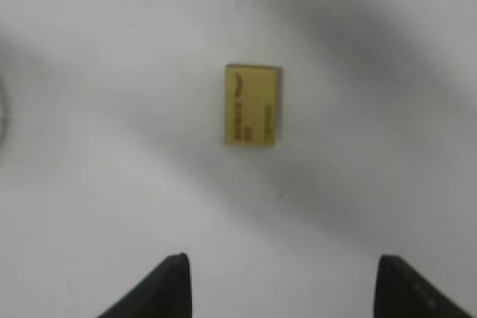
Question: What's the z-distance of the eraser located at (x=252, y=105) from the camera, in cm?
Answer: About 17.6 centimeters

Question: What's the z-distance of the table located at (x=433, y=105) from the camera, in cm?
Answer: About 18.8 centimeters

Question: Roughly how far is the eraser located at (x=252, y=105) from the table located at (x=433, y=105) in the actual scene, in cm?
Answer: About 7.8 centimeters

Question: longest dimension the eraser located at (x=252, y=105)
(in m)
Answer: About 0.032 meters

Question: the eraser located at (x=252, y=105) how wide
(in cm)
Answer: About 2.2 centimeters

